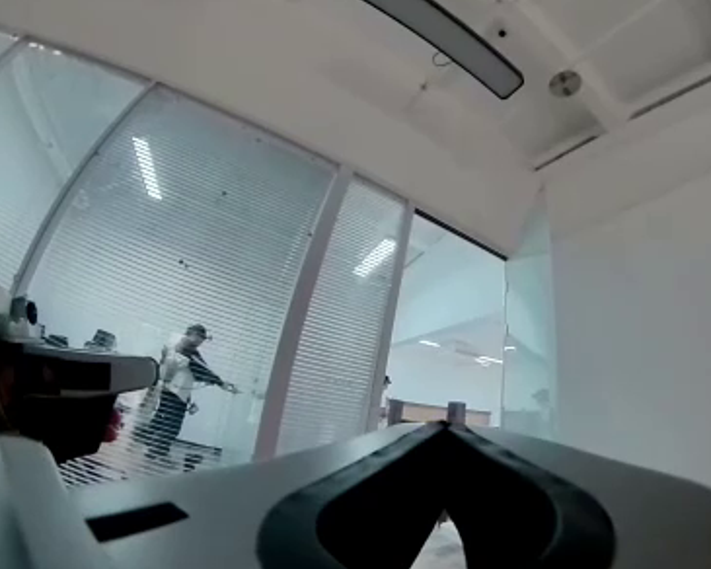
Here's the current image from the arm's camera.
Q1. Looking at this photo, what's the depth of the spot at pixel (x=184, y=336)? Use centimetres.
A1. 116.8 centimetres

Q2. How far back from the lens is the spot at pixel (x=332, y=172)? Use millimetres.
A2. 1639 millimetres

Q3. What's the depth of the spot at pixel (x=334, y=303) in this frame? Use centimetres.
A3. 144.4 centimetres

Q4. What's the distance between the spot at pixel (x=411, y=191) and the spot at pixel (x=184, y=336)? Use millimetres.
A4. 1445 millimetres

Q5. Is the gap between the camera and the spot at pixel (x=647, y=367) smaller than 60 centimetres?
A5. no

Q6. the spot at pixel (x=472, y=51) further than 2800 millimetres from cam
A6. no

